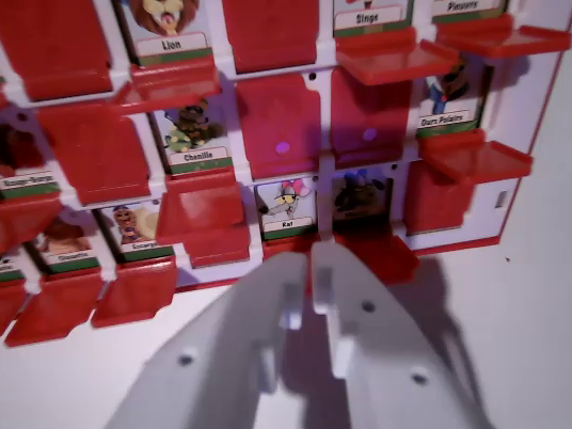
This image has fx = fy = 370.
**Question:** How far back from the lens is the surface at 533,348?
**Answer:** about 17.9 centimetres

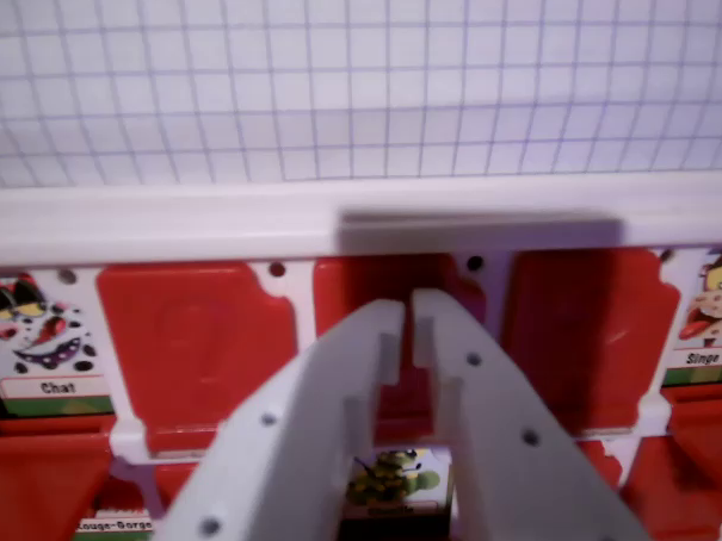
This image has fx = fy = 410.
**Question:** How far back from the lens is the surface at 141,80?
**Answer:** about 5.3 centimetres

